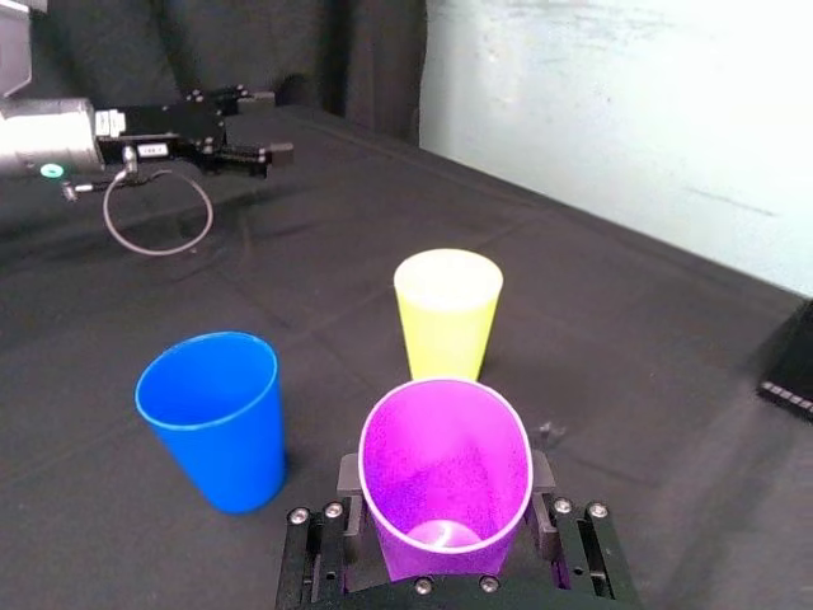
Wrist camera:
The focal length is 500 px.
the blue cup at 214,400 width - 0.057 m
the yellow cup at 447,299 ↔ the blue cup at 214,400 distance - 0.141 m
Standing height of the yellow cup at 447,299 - 0.083 m
